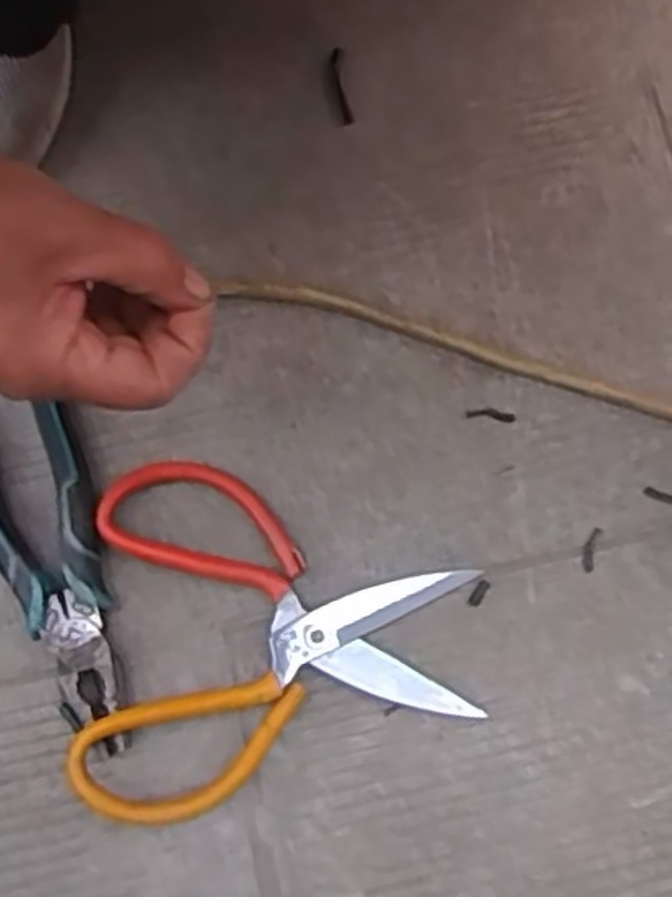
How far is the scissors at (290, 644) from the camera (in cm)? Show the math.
Opposite edges: (94, 718), (486, 715)
Physical size across the view ≈ 18.5 cm
Apparent size = √((486 - 94)² + (718 - 715)²) = 392 px
Focal length ≈ 940 px
Depth = focal length × physical size / apparent size = 940 × 18.5 / 392 = 44.4 cm
